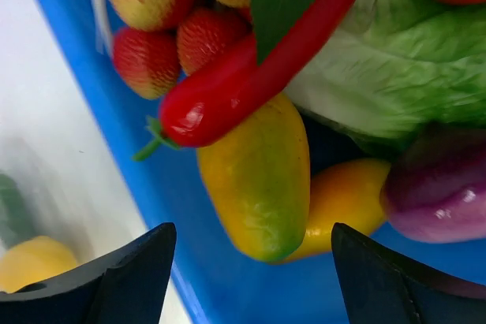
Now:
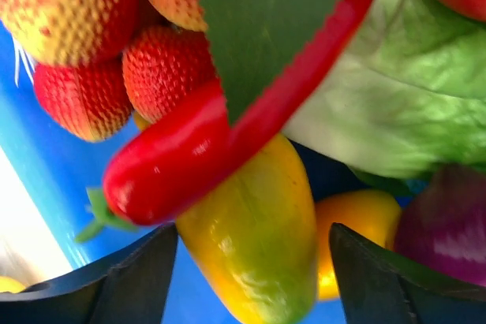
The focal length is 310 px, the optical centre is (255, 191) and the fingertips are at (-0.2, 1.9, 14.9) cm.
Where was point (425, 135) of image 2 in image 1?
[410, 100]
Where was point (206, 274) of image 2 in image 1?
[218, 207]
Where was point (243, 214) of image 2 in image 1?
[259, 157]
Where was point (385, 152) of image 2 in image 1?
[378, 116]
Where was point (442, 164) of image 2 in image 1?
[425, 124]
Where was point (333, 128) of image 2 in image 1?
[335, 96]
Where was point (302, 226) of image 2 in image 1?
[301, 175]
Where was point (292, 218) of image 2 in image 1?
[295, 167]
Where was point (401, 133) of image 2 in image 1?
[391, 99]
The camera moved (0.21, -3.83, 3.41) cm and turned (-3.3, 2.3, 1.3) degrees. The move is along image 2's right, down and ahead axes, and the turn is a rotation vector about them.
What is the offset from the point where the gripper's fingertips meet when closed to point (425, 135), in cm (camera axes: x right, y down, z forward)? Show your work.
Match in image 1: (410, 100)
Lens distortion: small
Without the rotation = (410, 100) rotated by (3.3, -2.3, -1.3) degrees = (395, 79)
Disparity in y = 79 - 135 = -56 px
Pixels from centre = 79 - 191 = -112 px
Depth = (focal length * move down - pixels from centre * move ahead) / disparity = (310 * (-3.83) - (-112) * 3.41) / (-56) = (-1187.3 - (-381.92)) / (-56) = -805.38 / (-56) = 14.4 cm
Right of the camera = (x - centre x) * depth / focal length = (425 - 255) * 14.4 / 310 = 7.9 cm
Down from the camera = (y - centre y) * depth / focal length = (135 - 191) * 14.4 / 310 = -2.6 cm
From the fingertips = (right, down, depth) - fingertips = (7.9, -2.6, 14.4) - (-0.2, 1.9, 14.9) = (8.1, -4.5, -0.5) cm
Is that point where the fingertips would close? no
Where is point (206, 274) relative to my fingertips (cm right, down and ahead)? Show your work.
Match in image 1: (218, 207)
Lens distortion: small
Without the rotation = (218, 207) rotated by (3.3, -2.3, -1.3) degrees = (206, 190)
Disparity in y = 190 - 274 = -84 px
Pixels from centre = 190 - 191 = -1 px
Depth = (focal length * move down - pixels from centre * move ahead) / disparity = (310 * (-3.83) - (-1) * 3.41) / (-84) = (-1187.3 - (-3.41)) / (-84) = -1183.89 / (-84) = 14.1 cm
Right of the camera = (x - centre x) * depth / focal length = (206 - 255) * 14.1 / 310 = -2.2 cm
Down from the camera = (y - centre y) * depth / focal length = (274 - 191) * 14.1 / 310 = 3.8 cm
From the fingertips = (right, down, depth) - fingertips = (-2.2, 3.8, 14.1) - (-0.2, 1.9, 14.9) = (-2.0, 1.9, -0.8) cm
Is that point where the fingertips would close? maybe
